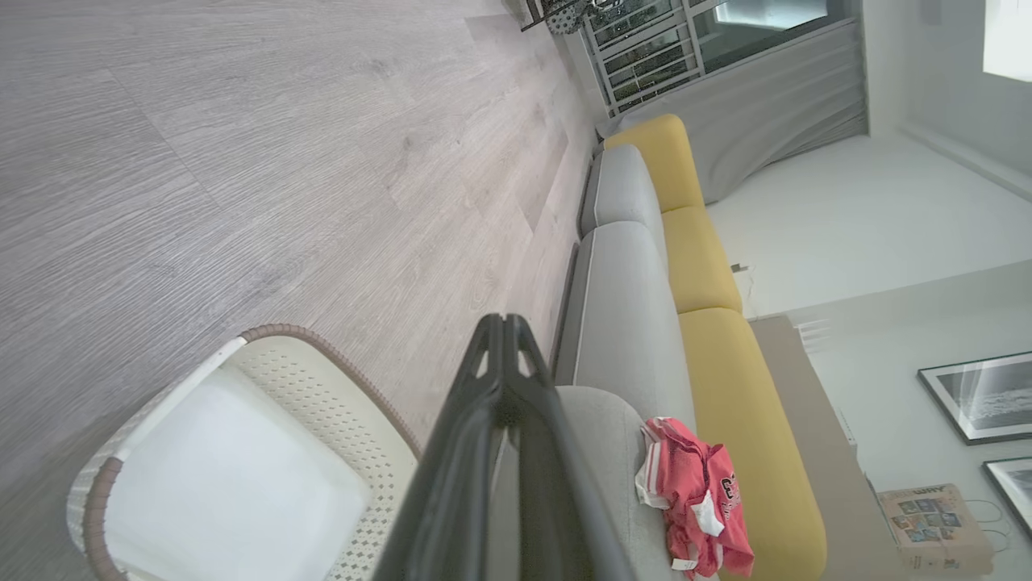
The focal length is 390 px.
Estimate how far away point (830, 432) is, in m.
1.530
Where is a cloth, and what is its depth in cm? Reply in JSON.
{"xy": [686, 482], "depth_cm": 57.2}
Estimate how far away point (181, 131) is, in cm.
47.5
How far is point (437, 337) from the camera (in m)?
0.821
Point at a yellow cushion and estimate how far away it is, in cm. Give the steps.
Position in the image: (657, 135)
Edge pixels: (640, 124), (668, 209)
Span in the image = √((668 - 640)² + (209 - 124)²) = 89 px
Real span ≈ 67.0 cm
Depth = focal length × real span / span in the image = 390 × 67.0 / 89 = 293.6 cm
